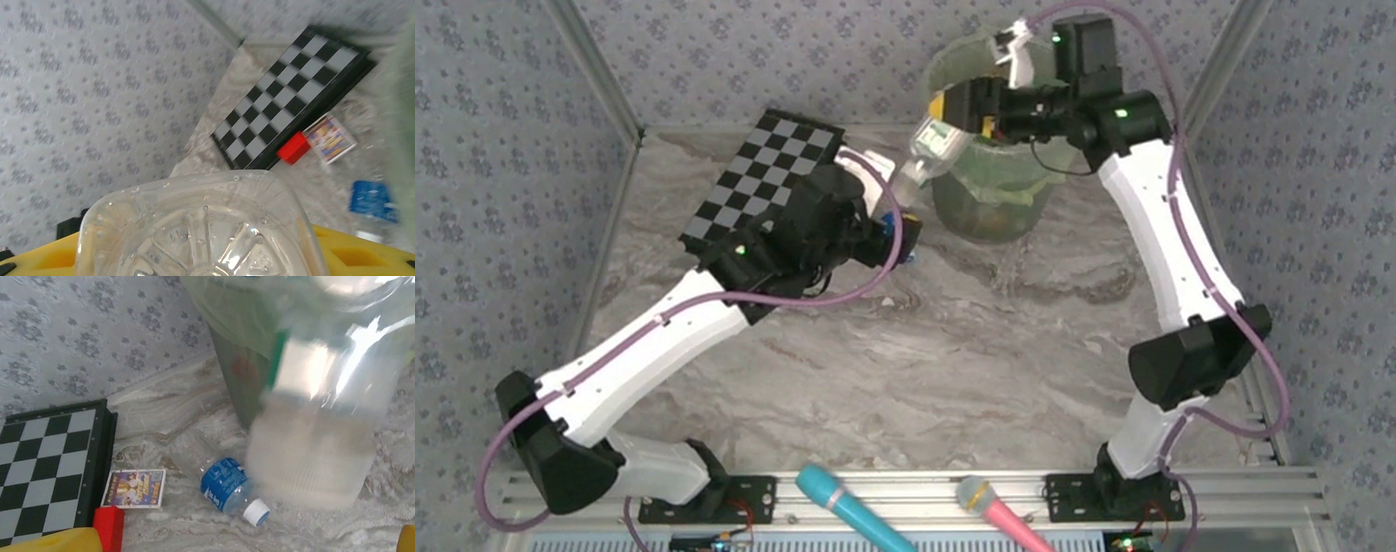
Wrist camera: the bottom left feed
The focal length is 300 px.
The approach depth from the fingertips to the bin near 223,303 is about 19.1 centimetres.
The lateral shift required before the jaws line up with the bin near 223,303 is 1.9 centimetres left.
